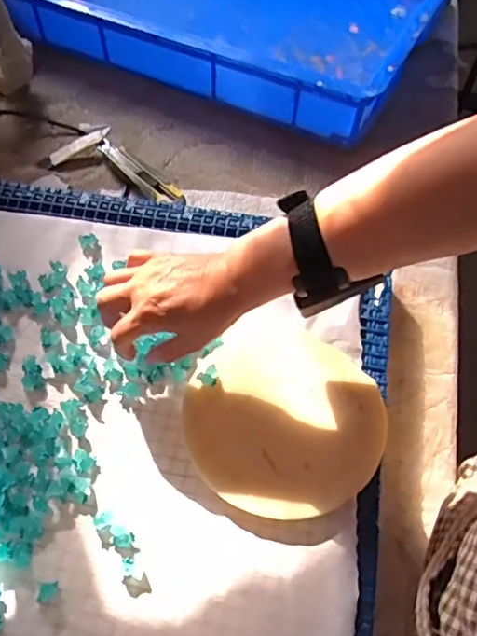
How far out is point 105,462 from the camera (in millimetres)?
446

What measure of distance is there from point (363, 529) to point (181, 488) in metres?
0.14

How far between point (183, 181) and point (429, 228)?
0.42 metres

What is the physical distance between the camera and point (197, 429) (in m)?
0.45

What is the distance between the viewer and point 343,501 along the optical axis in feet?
1.38

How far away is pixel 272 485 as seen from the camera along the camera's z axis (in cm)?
42.7

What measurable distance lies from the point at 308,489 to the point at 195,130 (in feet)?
1.77

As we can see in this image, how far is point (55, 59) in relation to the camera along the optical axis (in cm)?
84.7

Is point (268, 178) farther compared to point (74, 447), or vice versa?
point (268, 178)

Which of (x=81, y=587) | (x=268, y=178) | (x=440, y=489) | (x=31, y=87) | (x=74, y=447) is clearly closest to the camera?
(x=81, y=587)

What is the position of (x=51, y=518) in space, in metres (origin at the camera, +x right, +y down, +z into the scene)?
(-0.150, 0.161, 0.418)

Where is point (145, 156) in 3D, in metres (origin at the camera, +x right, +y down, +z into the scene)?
(-0.127, -0.216, 0.736)

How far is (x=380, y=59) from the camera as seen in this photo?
2.840 feet

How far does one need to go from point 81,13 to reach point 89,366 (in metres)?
0.56

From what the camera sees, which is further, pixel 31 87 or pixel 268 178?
pixel 31 87

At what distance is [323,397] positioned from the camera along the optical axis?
46.9cm

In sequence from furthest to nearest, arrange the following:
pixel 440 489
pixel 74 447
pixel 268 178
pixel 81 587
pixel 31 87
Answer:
pixel 31 87 → pixel 268 178 → pixel 440 489 → pixel 74 447 → pixel 81 587

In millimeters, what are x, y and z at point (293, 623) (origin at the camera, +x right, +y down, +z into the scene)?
(38, 217, 382)

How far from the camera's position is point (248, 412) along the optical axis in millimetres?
463

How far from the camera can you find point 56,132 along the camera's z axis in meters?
0.76

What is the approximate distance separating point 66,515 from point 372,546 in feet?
0.79

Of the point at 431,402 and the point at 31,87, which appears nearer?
the point at 431,402

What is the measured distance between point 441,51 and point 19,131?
2.080ft
